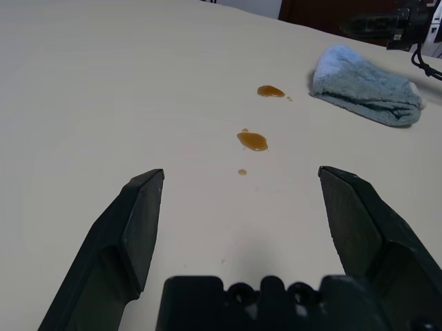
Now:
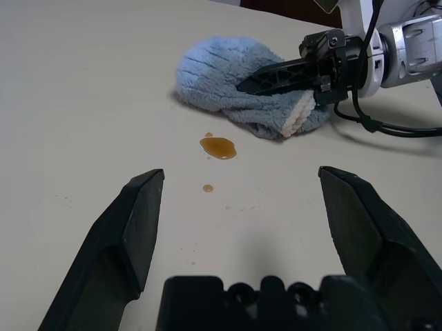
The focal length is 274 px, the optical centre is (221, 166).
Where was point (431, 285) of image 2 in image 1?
on the gripper
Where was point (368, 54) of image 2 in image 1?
moved
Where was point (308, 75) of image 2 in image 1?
moved
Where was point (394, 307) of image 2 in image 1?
on the gripper
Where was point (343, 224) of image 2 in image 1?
on the gripper
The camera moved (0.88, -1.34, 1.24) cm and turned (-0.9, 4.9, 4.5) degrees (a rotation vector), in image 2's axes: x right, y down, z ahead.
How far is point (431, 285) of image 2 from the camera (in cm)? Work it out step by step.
In image 1: it moves with the camera, so can't triangulate
Estimated depth ≈ 6.3 cm
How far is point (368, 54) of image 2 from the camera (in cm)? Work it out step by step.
In image 1: it moved, so can't triangulate
Estimated depth ≈ 25.9 cm
